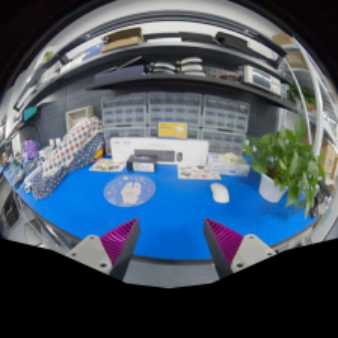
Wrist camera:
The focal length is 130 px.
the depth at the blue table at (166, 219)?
Its depth is about 15.3 inches.

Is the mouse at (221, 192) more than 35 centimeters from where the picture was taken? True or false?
true

